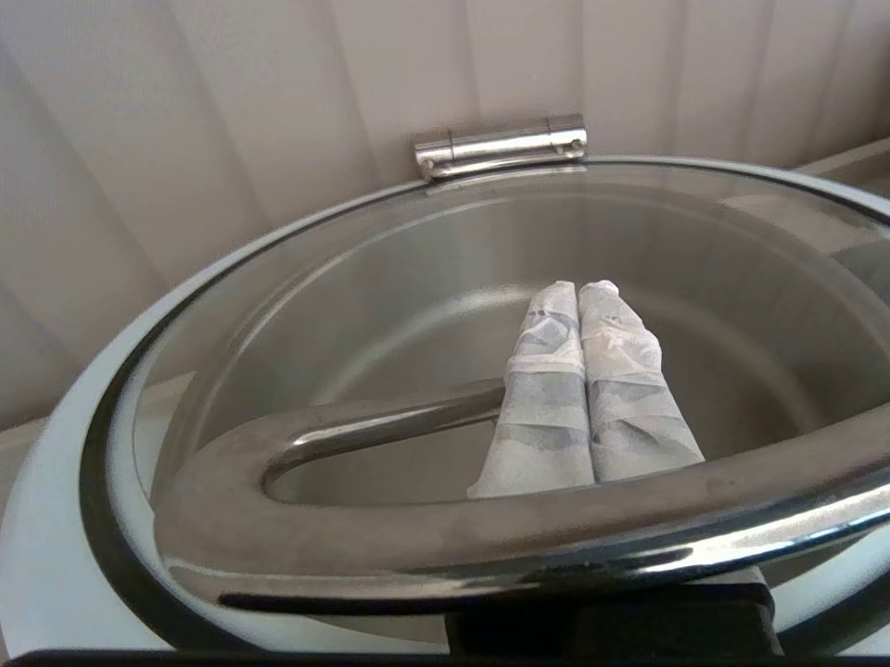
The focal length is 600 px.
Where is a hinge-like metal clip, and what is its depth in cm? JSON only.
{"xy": [451, 154], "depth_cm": 40.7}
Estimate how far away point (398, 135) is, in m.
0.41
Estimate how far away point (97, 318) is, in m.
0.40
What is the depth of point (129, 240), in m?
0.38
